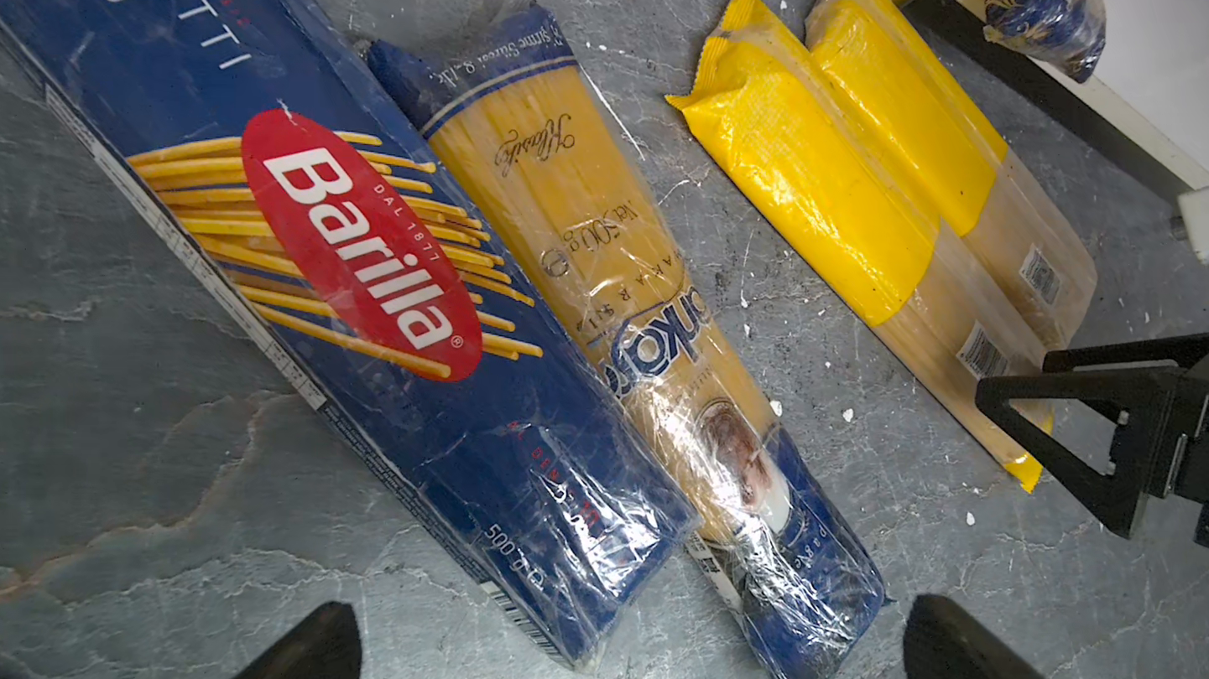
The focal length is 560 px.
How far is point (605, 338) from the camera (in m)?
0.203
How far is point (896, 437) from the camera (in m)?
0.312
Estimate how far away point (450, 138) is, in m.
0.188
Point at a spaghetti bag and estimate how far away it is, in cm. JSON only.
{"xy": [505, 110], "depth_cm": 19.5}
